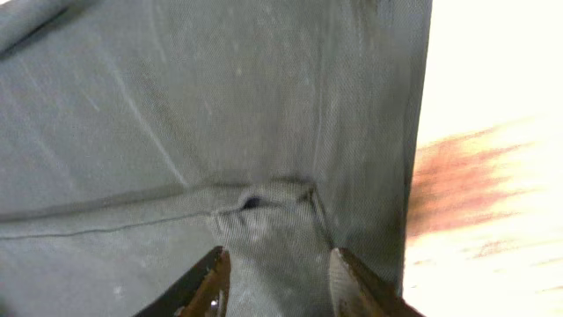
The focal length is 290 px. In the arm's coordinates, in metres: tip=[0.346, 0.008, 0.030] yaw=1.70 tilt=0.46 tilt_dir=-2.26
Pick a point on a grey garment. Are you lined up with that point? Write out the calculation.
Grey garment: at (174, 98)
Spot straight below the gripper: (304, 228)
Gap right in the picture ≈ -0.073 m
Gap up in the picture ≈ 0.060 m
Picture right, in the arm's axes = (cos(yaw), sin(yaw)) = (cos(1.70), sin(1.70)) = (-0.129, 0.992)
Picture up, in the arm's axes = (-sin(yaw), cos(yaw)) = (-0.992, -0.129)
Move = gap right × picture right + gap up × picture up = -0.073 × (-0.129, 0.992) + 0.060 × (-0.992, -0.129) = (-0.050, -0.080) m
New position = tip + move = (0.346, 0.008) + (-0.050, -0.080) = (0.296, -0.072) m
Distance to move = √((-0.050)² + (-0.080)²) = 0.094 m
Lined up (within 0.02 m)? 0.094 ≥ 0.02, so no
